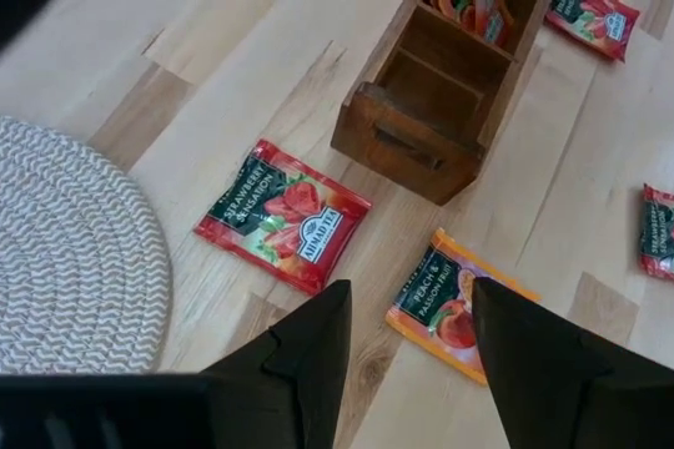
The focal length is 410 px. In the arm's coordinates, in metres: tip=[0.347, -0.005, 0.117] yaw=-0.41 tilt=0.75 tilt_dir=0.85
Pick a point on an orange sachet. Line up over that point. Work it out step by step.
Orange sachet: at (444, 311)
Where the gripper would land: (339, 338)
Offset right in the image ≈ 0.059 m
Offset up in the image ≈ 0.016 m
Image right, in the arm's axes = (cos(yaw), sin(yaw)) = (cos(-0.41), sin(-0.41)) = (0.917, -0.399)
Image up, in the arm's axes = (-sin(yaw), cos(yaw)) = (0.399, 0.917)
Move = offset right · image right + offset up · image up = 0.059 · (0.917, -0.399) + 0.016 · (0.399, 0.917) = (0.060, -0.009) m
Target = tip + move = (0.347, -0.005) + (0.060, -0.009) = (0.407, -0.014) m
Distance to move = √(0.060² + (-0.009)²) = 0.061 m
Lined up to begin with (within 0.02 m)? 0.061 ≥ 0.02, so no
